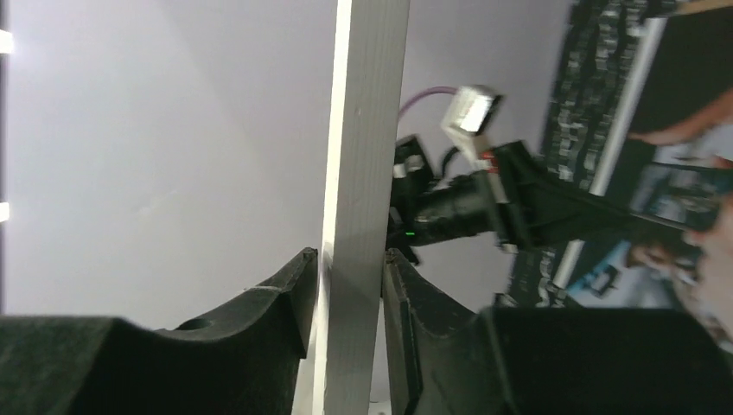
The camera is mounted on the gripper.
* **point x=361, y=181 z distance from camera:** 12.8 cm
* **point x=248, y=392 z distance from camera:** 6.1 cm
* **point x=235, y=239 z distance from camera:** 70.5 cm
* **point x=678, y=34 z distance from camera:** 45.5 cm
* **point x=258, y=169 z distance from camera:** 68.5 cm
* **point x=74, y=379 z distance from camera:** 3.0 cm
